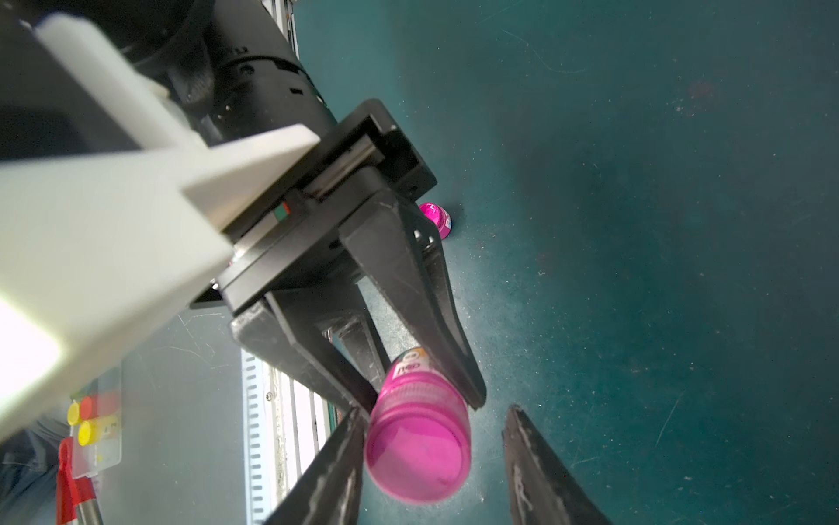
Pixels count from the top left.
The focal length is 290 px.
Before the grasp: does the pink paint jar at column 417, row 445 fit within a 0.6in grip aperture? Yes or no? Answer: No.
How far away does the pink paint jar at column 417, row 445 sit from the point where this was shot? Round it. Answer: 9cm.
